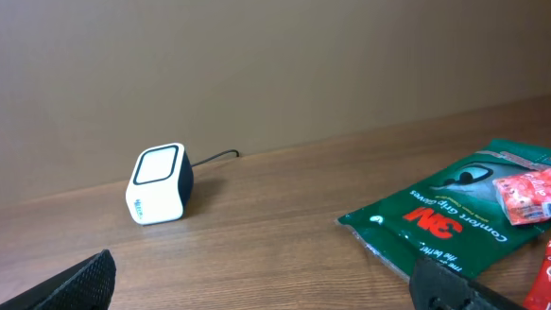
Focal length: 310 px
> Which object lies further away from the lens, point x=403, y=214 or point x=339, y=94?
The more distant is point x=339, y=94.
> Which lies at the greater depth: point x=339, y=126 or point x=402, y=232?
Point x=339, y=126 is further.
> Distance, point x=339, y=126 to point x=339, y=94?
I'd say 0.066 meters.
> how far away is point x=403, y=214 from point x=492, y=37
roughly 0.403 meters
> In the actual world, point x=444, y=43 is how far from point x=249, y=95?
Just about 0.363 meters.
